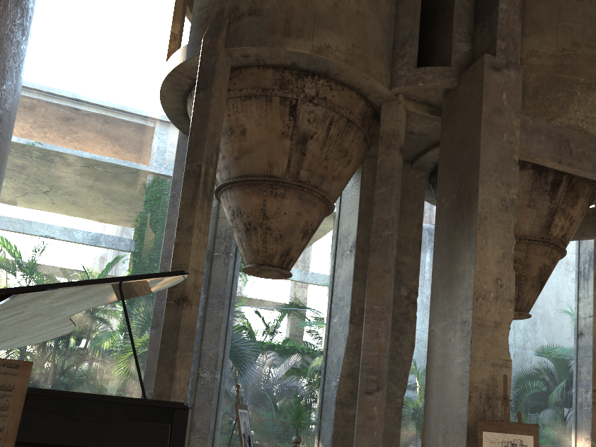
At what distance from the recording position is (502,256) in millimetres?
8029

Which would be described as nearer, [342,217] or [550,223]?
[550,223]

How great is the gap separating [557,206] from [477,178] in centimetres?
343

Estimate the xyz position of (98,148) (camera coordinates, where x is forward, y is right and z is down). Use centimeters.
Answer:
(5064, -1553, -574)

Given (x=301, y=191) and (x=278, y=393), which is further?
(x=278, y=393)

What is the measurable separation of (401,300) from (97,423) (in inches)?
409

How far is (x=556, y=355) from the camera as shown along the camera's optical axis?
4961cm

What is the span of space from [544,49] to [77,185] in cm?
4248

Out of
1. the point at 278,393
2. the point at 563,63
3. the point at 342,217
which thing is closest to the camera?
the point at 563,63

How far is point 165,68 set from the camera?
1023 cm

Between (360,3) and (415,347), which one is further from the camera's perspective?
(415,347)

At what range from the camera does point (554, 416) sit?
50.5 metres

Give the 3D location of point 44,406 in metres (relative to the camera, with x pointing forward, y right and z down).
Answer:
(1.31, -0.54, 0.39)

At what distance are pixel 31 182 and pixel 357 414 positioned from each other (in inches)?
1723

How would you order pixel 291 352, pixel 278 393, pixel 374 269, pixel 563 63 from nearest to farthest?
pixel 374 269 < pixel 563 63 < pixel 278 393 < pixel 291 352

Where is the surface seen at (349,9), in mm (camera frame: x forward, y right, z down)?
(9464, 749, -3042)

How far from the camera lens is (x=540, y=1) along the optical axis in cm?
1110

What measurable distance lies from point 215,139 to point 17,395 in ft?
25.3

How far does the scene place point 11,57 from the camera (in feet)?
27.6

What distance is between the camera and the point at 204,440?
1144 centimetres

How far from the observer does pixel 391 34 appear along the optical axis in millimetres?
9968

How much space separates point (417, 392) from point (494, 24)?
39.2 m

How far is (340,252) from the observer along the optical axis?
39.6 feet
